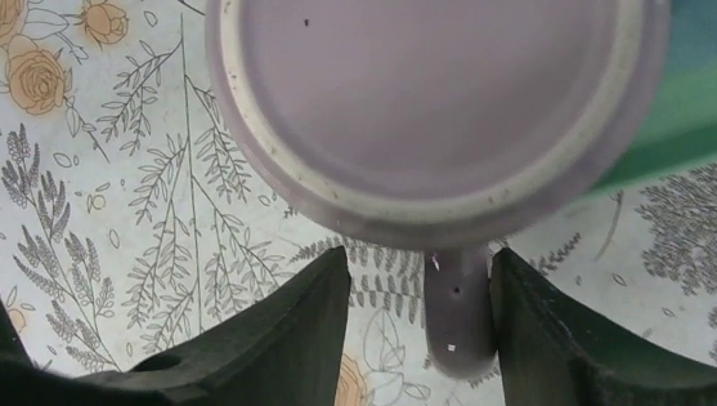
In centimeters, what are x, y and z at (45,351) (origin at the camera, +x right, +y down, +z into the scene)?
(-13.4, 6.4, 25.7)

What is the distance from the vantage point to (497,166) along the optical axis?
112 millimetres

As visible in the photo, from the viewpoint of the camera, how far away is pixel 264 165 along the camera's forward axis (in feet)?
0.416

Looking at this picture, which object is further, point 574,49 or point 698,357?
point 698,357

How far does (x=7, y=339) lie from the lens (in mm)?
267

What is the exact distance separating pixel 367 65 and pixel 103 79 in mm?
160

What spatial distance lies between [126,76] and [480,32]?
0.172 m

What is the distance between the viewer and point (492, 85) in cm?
11.3

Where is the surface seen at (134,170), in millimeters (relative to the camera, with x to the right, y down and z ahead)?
(-91, -13, 239)

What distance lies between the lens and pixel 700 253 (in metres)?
0.190

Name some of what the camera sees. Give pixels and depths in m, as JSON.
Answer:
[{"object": "inverted lilac mug", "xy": [437, 40], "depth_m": 0.117}]

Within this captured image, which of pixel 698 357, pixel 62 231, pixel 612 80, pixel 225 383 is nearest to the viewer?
pixel 225 383

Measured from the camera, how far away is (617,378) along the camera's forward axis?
58 millimetres

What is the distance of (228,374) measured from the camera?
0.069 metres

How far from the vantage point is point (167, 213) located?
0.780ft

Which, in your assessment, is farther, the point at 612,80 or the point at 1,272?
the point at 1,272

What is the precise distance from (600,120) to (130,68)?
0.639 ft

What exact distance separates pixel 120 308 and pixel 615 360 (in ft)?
0.729
